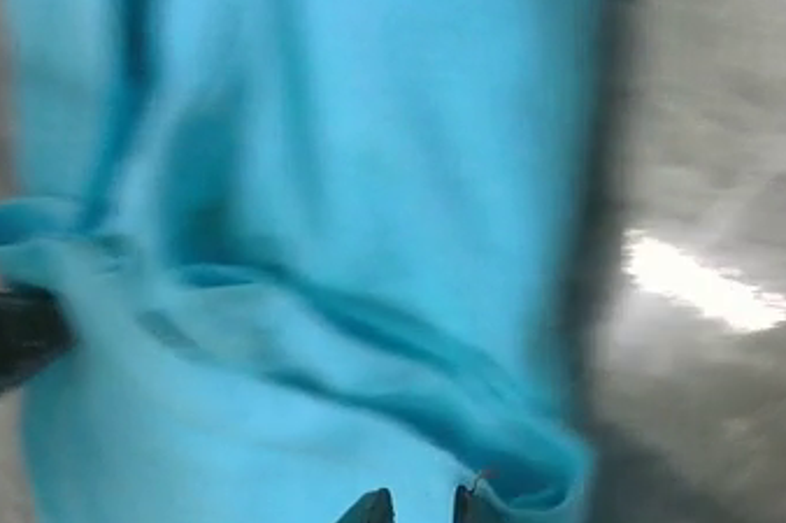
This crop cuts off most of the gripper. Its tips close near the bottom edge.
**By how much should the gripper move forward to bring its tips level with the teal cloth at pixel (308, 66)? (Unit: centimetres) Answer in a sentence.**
The forward offset of the teal cloth from the gripper's fingertips along the approach axis is 7.2 cm.

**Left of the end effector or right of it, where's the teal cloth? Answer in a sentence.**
For alignment with the teal cloth, the direction of travel is left.

